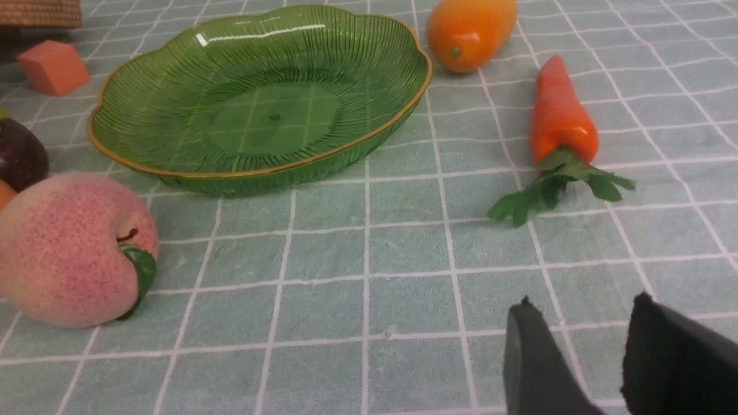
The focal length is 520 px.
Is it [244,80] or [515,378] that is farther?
[244,80]

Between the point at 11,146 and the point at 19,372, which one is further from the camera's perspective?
the point at 11,146

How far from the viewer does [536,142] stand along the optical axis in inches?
12.43

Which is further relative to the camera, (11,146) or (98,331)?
(11,146)

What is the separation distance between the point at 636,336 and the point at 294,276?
208 millimetres

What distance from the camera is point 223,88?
1.491ft

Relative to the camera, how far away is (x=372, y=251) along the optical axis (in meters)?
0.296

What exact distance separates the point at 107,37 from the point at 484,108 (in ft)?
1.417

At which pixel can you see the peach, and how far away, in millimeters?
(69,248), 236 millimeters

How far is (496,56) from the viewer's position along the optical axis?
0.452 meters

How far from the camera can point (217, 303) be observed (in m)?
0.280

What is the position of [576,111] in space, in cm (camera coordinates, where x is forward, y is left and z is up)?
(31.7, -11.9, 6.4)

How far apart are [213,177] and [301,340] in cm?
11.0

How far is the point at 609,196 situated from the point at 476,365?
0.127m

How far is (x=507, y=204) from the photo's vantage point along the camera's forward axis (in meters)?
0.298

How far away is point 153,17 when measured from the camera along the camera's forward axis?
601 mm

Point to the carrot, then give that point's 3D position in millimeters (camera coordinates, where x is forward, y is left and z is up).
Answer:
[560, 115], at (315, -108, 61)

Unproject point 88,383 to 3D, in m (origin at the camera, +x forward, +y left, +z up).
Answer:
(0.251, 0.139, -0.080)

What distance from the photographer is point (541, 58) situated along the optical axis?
17.33 inches
